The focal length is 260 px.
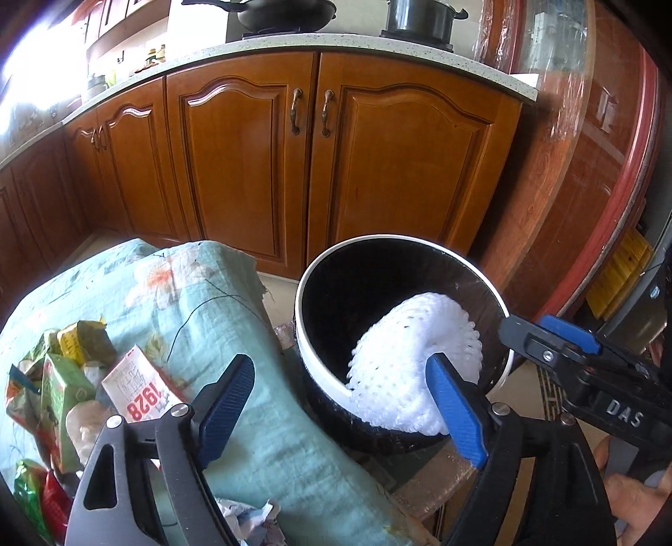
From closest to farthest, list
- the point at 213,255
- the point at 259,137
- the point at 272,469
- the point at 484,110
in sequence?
the point at 272,469
the point at 213,255
the point at 484,110
the point at 259,137

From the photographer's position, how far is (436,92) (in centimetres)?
38.8

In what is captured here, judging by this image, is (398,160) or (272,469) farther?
(398,160)

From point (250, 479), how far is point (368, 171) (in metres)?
0.59

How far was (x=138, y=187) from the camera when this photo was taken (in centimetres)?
69.2

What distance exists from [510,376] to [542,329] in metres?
0.81

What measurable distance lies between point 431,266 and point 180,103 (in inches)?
29.01

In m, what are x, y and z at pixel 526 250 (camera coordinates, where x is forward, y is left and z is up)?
(0.460, -0.408, 0.085)

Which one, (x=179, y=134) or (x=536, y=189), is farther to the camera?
(x=179, y=134)

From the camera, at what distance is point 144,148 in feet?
1.90

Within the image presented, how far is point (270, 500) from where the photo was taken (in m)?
0.11

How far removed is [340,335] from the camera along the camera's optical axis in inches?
11.48

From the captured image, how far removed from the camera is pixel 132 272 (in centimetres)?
23.8

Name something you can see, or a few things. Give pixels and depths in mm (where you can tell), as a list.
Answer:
- white foam net (412,361)
- teal flowered cloth (202,303): 218 mm

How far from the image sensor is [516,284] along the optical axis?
19.51 inches

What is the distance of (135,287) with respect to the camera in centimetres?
22.3

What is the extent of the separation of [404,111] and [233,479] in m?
0.61

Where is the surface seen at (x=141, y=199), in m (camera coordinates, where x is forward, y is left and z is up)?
(0.732, 0.742, 0.336)
